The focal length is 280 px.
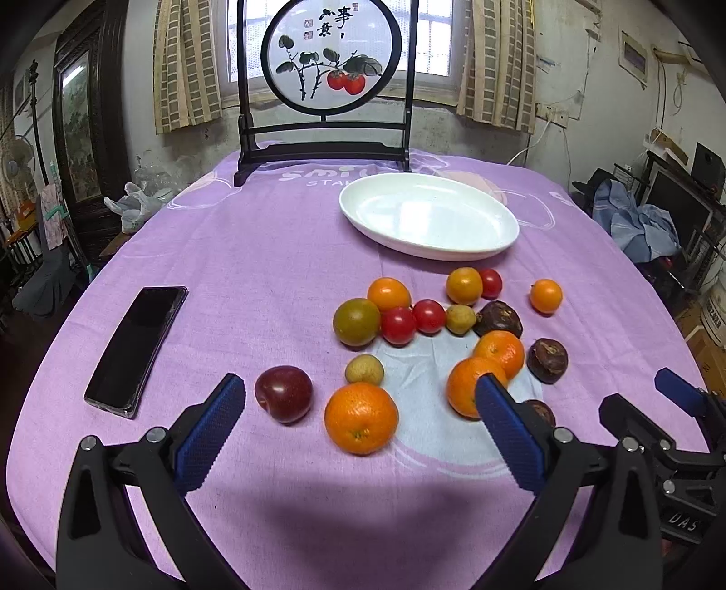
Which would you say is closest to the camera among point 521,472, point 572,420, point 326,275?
point 521,472

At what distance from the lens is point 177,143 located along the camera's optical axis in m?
1.003

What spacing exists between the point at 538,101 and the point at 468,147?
44.3cm

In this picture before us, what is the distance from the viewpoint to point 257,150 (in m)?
0.527

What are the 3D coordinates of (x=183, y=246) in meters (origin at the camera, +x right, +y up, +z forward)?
(-0.245, 0.073, 0.329)

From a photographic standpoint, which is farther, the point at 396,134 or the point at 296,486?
the point at 396,134

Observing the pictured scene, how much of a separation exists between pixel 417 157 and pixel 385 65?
27.0cm

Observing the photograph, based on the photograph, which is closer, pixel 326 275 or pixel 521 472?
pixel 521 472

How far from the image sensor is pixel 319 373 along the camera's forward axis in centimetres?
20.9

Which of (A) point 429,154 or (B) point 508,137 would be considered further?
(B) point 508,137

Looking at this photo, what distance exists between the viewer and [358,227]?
1.043ft

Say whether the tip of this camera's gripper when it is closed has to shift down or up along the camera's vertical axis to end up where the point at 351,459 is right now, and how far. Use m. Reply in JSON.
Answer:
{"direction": "down", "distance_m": 0.070}

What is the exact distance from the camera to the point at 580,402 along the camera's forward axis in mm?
178

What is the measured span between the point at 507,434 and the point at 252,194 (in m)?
0.497

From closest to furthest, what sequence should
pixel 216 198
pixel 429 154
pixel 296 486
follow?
pixel 296 486 → pixel 216 198 → pixel 429 154

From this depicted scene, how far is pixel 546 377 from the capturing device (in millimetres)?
194

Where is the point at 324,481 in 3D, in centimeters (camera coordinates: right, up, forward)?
(-2.2, -11.6, 14.9)

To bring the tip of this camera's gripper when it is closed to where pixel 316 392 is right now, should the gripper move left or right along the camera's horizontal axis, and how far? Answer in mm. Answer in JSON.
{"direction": "left", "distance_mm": 31}

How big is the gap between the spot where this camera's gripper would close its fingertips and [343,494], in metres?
0.089

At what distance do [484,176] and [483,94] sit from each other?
496mm

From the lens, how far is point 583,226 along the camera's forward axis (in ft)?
1.367

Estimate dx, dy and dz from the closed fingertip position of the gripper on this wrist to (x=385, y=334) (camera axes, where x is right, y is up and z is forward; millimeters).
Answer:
(21, 5, 95)

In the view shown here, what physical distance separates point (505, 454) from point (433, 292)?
0.693 ft

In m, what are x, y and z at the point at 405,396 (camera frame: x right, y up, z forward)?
(0.034, -0.072, 0.196)

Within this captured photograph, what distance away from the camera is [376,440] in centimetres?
14.6

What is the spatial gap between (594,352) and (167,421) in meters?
0.408

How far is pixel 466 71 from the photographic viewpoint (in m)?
0.706
